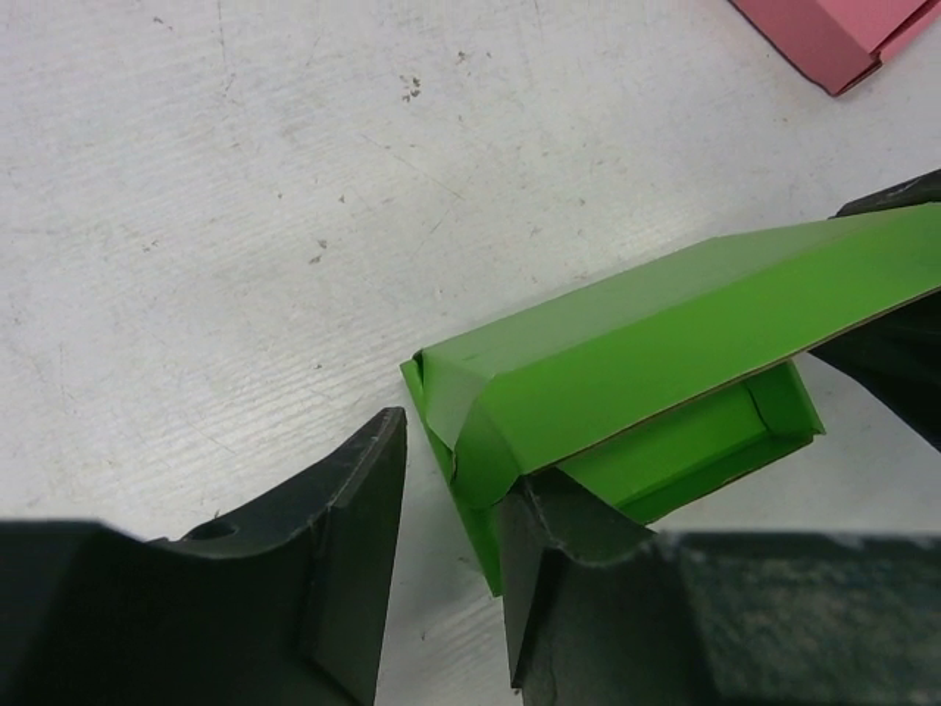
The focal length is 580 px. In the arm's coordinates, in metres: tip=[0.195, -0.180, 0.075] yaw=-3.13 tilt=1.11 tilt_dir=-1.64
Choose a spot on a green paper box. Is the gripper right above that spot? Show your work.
Green paper box: at (649, 383)
Spot straight below the gripper: (448, 426)
Offset right in the picture ≈ 0.033 m
Offset up in the picture ≈ 0.004 m
Picture right, in the arm's axes = (cos(yaw), sin(yaw)) = (cos(-3.13), sin(-3.13)) = (-1.000, -0.012)
Picture up, in the arm's axes = (-sin(yaw), cos(yaw)) = (0.012, -1.000)
Move = offset right × picture right + offset up × picture up = 0.033 × (-1.000, -0.012) + 0.004 × (0.012, -1.000) = (-0.033, -0.004) m
New position = tip + move = (0.195, -0.180) + (-0.033, -0.004) = (0.162, -0.184) m
Distance to move = √((-0.033)² + (-0.004)²) = 0.033 m
Lined up (within 0.02 m)? 0.033 ≥ 0.02, so no
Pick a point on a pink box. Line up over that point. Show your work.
Pink box: at (834, 40)
Spot straight below the gripper: (448, 426)
Offset right in the picture ≈ 0.166 m
Offset up in the picture ≈ 0.169 m
Picture right, in the arm's axes = (cos(yaw), sin(yaw)) = (cos(-3.13), sin(-3.13)) = (-1.000, -0.012)
Picture up, in the arm's axes = (-sin(yaw), cos(yaw)) = (0.012, -1.000)
Move = offset right × picture right + offset up × picture up = 0.166 × (-1.000, -0.012) + 0.169 × (0.012, -1.000) = (-0.164, -0.171) m
New position = tip + move = (0.195, -0.180) + (-0.164, -0.171) = (0.031, -0.351) m
Distance to move = √((-0.164)² + (-0.171)²) = 0.237 m
Lined up to begin with (within 0.02 m)? 0.237 ≥ 0.02, so no
